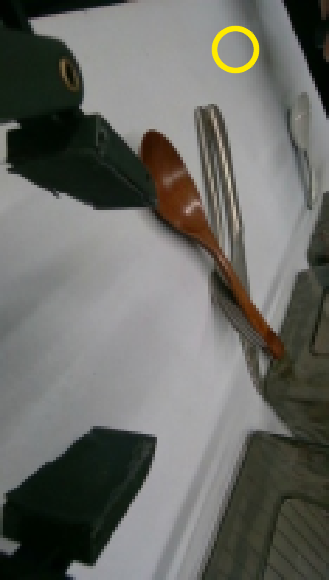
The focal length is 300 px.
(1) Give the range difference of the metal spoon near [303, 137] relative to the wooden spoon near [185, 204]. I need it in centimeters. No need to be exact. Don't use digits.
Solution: seventeen centimetres
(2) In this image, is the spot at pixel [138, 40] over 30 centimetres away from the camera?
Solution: no
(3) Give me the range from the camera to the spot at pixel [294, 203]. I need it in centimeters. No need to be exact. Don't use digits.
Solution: thirty-three centimetres
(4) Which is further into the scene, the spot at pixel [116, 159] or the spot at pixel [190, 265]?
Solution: the spot at pixel [190, 265]
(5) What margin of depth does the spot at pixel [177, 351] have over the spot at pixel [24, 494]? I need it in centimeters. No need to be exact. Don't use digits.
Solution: ten centimetres
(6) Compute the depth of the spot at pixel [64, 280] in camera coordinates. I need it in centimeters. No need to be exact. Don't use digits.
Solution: thirteen centimetres
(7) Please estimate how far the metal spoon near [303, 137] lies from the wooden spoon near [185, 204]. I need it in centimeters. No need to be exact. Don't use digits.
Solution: twenty-seven centimetres
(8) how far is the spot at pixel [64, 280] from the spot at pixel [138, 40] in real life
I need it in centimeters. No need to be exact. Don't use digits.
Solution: eighteen centimetres
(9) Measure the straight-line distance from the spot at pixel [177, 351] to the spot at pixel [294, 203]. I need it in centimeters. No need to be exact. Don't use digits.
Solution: twenty-five centimetres
